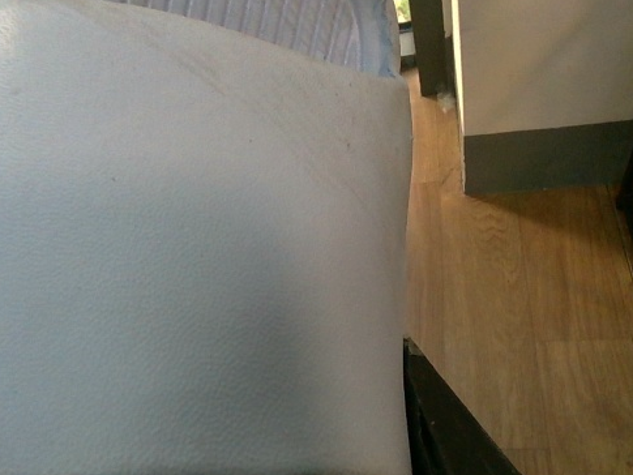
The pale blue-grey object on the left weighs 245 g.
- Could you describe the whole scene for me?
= A pale blue-grey object with a finely textured surface fills the left side of the view, with a ribbed part visible behind its top edge. To the right is a brown wood-look floor, with a pale wall or panel that has a dark strip along its bottom. A black object pokes in near the bottom of the picture.
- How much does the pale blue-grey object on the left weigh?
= 245 g
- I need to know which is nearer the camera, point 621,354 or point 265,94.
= point 265,94
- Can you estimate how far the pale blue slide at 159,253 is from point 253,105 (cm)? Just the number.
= 2.5
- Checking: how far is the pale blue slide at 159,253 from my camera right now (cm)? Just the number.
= 6.2
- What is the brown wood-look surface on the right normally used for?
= It is a floor, used for walking and standing furniture on.
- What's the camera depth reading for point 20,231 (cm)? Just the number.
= 6.2
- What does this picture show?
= It shows a close-up of a smooth-edged, pale blue-grey textured object in front of a wood-look floor and a pale panel with a dark base.
